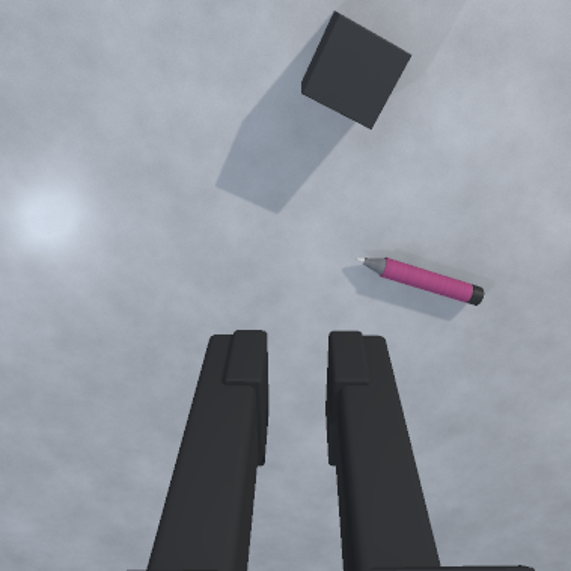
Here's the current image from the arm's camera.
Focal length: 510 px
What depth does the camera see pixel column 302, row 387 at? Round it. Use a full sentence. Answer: Measured from the camera, pixel column 302, row 387 is 17 in away.
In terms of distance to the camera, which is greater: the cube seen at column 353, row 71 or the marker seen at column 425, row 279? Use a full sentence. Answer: Of the cube seen at column 353, row 71 and the marker seen at column 425, row 279, the more distant from the viewpoint is the marker.
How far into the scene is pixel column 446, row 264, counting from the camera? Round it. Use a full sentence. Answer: In this image, the depth of pixel column 446, row 264 is roughly 14 in.
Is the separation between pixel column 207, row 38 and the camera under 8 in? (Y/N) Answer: N
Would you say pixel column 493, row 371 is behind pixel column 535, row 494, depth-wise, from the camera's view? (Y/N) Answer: N
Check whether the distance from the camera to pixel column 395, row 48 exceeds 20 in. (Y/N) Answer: N
